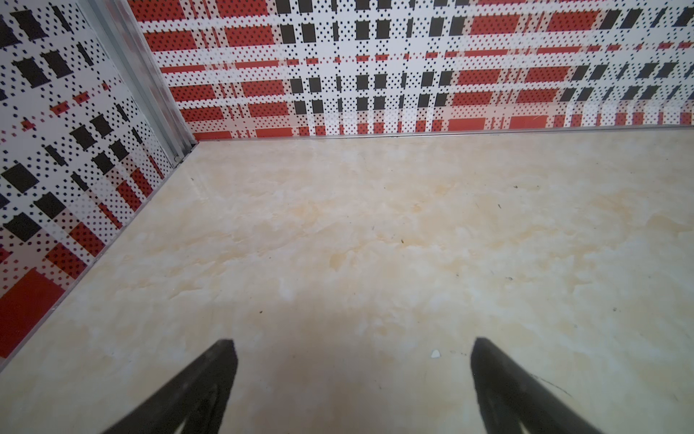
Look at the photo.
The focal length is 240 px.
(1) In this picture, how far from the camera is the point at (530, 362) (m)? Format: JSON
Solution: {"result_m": 0.176}
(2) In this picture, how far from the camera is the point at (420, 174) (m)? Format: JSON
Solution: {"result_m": 0.338}
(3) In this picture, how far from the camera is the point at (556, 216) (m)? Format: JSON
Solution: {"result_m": 0.274}
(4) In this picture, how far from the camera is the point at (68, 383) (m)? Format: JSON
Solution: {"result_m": 0.176}
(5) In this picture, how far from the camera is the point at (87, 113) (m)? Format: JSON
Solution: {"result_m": 0.308}
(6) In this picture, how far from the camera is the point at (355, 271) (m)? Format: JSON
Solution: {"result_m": 0.234}
